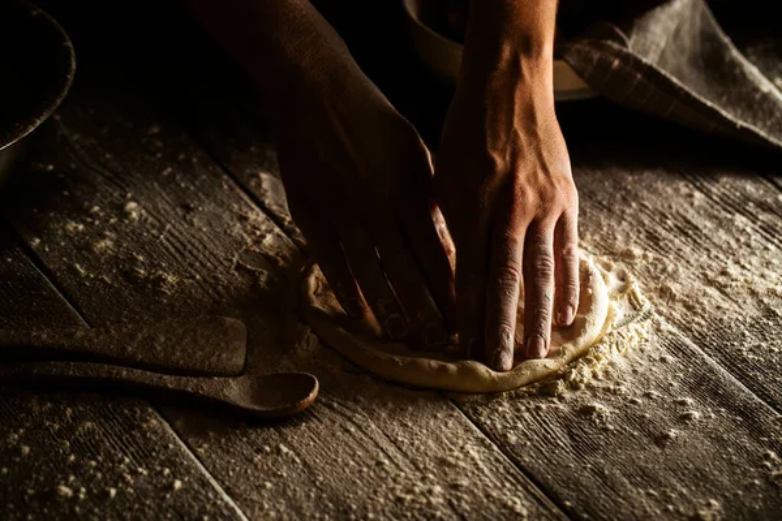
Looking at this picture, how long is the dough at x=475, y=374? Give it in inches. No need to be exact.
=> Around 7 inches
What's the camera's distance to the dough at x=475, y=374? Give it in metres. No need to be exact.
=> Around 0.86 metres
